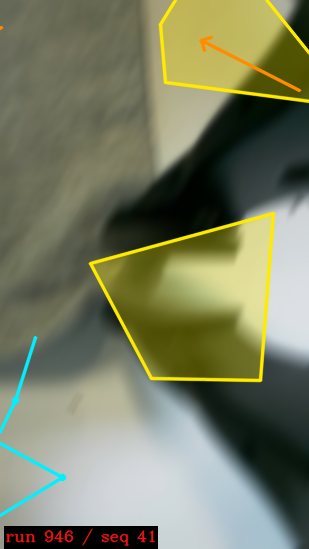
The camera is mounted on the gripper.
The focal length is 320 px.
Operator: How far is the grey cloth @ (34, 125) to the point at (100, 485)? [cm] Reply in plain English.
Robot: Looks like 14.5 centimeters.
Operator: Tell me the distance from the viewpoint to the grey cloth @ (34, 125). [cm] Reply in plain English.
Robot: About 13.5 centimeters from the camera.
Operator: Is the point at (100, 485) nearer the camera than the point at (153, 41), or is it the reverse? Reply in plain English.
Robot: It's the point at (100, 485).
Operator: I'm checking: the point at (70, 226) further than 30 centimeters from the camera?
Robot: no
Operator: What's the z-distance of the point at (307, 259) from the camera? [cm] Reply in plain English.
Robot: I'd say 13.6 centimeters.
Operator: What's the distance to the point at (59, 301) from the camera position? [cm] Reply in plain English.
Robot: Roughly 12.2 centimeters.
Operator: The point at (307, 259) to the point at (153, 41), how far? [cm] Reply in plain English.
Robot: Around 12.2 centimeters.
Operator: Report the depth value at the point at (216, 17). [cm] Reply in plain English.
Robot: 15.5 centimeters from the camera.
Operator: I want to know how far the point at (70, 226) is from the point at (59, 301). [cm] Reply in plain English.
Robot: The distance is about 3.1 centimeters.
